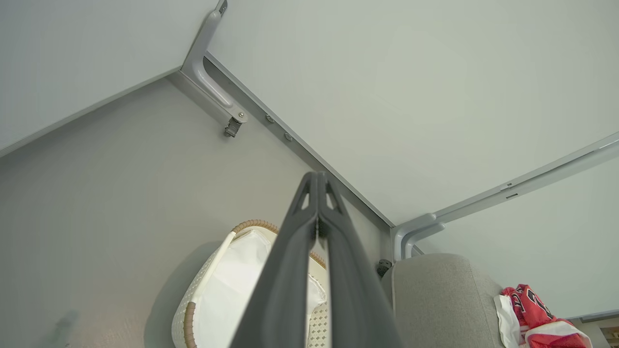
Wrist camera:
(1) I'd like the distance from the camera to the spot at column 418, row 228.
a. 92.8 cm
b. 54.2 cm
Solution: a. 92.8 cm
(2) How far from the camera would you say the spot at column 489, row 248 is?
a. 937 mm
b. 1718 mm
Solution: a. 937 mm
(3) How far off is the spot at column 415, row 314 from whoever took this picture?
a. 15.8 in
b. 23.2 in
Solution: b. 23.2 in
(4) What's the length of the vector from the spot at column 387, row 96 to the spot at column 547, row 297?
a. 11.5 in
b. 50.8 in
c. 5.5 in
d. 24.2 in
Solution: b. 50.8 in
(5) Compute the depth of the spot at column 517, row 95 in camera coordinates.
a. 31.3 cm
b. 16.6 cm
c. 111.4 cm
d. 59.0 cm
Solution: d. 59.0 cm
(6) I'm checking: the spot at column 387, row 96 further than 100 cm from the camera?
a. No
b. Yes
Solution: a. No
